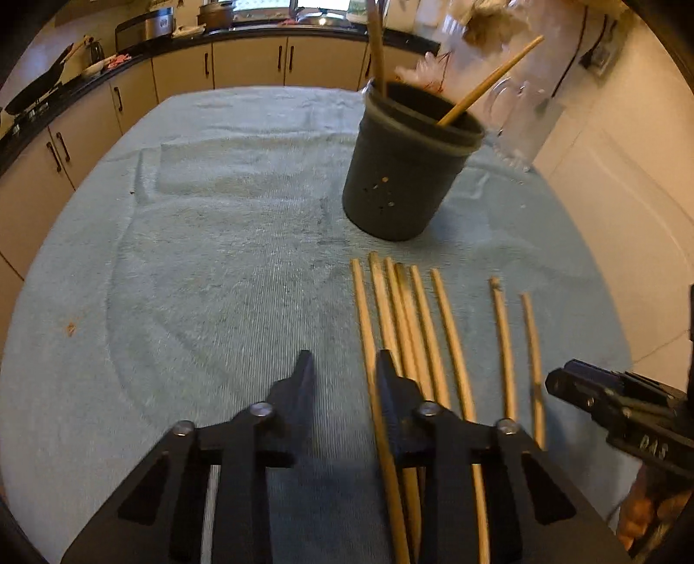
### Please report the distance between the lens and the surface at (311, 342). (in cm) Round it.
14 centimeters

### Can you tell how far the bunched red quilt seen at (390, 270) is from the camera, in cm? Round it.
The camera can't see the bunched red quilt from here.

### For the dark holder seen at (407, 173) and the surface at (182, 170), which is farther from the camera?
the surface at (182, 170)

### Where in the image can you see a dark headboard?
I'd need a view that shows the dark headboard, and this one doesn't.

